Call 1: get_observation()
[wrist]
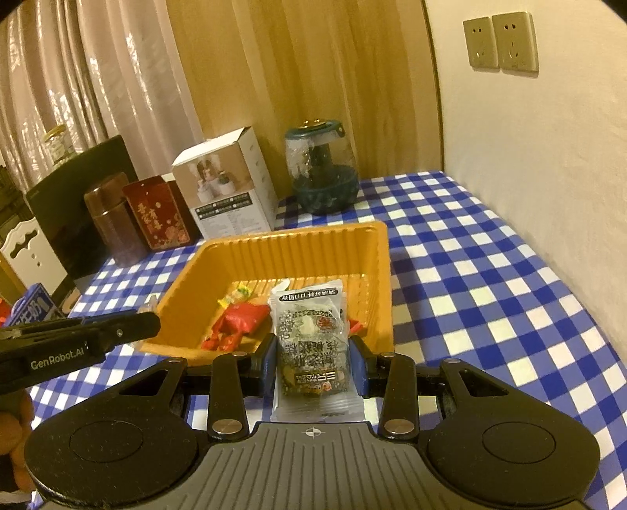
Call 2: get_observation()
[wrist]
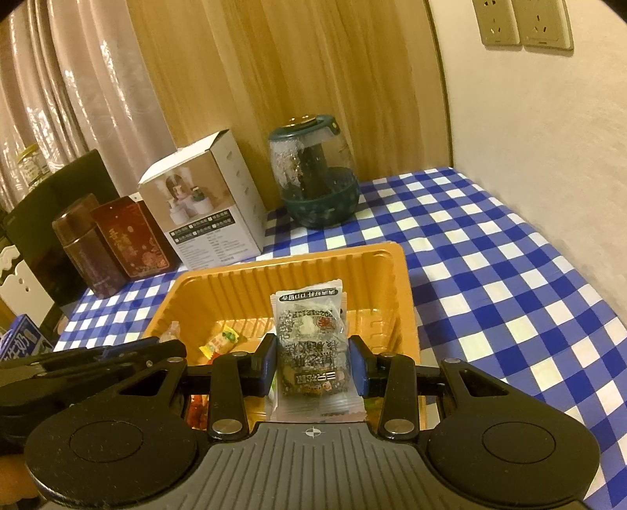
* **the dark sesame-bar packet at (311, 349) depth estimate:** 0.137 m.
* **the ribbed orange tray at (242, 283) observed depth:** 0.329 m.
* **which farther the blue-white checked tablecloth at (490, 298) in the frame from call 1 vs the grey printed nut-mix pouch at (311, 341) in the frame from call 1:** The blue-white checked tablecloth.
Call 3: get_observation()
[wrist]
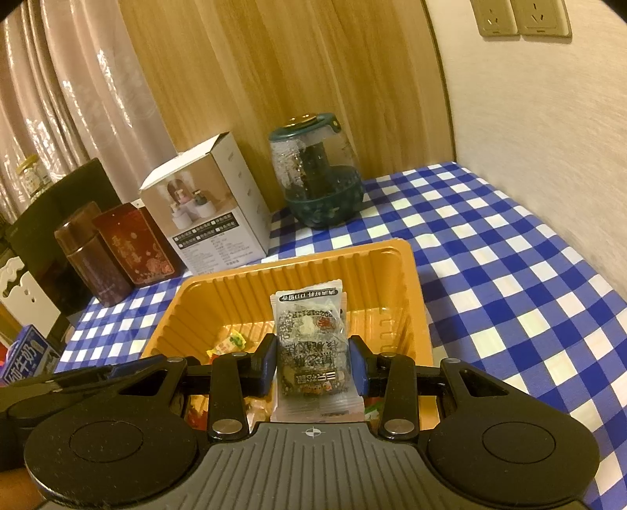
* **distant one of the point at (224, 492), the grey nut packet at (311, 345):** The grey nut packet at (311, 345).
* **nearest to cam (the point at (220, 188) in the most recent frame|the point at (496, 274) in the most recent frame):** The point at (496, 274) in the most recent frame.
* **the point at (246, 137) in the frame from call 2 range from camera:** 0.467 m.
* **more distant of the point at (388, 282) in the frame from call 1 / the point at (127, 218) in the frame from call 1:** The point at (127, 218) in the frame from call 1.
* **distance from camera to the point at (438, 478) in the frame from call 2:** 0.041 m.
